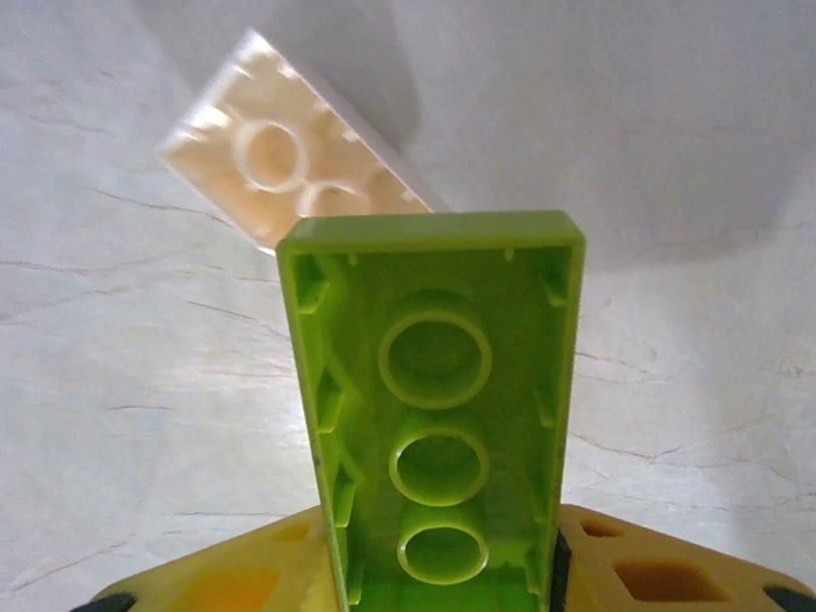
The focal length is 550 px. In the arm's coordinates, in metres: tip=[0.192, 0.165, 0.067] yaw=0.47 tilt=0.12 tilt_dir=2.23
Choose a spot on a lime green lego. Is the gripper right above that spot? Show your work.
Lime green lego: at (437, 425)
Spot straight below the gripper: (446, 534)
Error right in the image ≈ 0.000 m
Error up in the image ≈ 0.028 m
Image right, in the arm's axes = (cos(yaw), sin(yaw)) = (cos(0.47), sin(0.47)) = (0.892, 0.453)
Image up, in the arm's axes = (-sin(yaw), cos(yaw)) = (-0.453, 0.892)
Move = error right × image right + error up × image up = 0.000 × (0.892, 0.453) + 0.028 × (-0.453, 0.892) = (-0.013, 0.025) m
Target = tip + move = (0.192, 0.165) + (-0.013, 0.025) = (0.179, 0.190) m
Distance to move = √((-0.013)² + 0.025²) = 0.028 m
Lined up (within 0.02 m)? 0.028 ≥ 0.02, so no
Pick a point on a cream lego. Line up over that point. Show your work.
Cream lego: at (278, 161)
Spot straight below the gripper: (446, 534)
Error right in the image ≈ -0.032 m
Error up in the image ≈ 0.060 m
Image right, in the arm's axes = (cos(yaw), sin(yaw)) = (cos(0.47), sin(0.47)) = (0.892, 0.453)
Image up, in the arm's axes = (-sin(yaw), cos(yaw)) = (-0.453, 0.892)
Move = error right × image right + error up × image up = -0.032 × (0.892, 0.453) + 0.060 × (-0.453, 0.892) = (-0.056, 0.039) m
Target = tip + move = (0.192, 0.165) + (-0.056, 0.039) = (0.136, 0.204) m
Distance to move = √((-0.056)² + 0.039²) = 0.068 m
Lined up to begin with (within 0.02 m)? 0.068 ≥ 0.02, so no
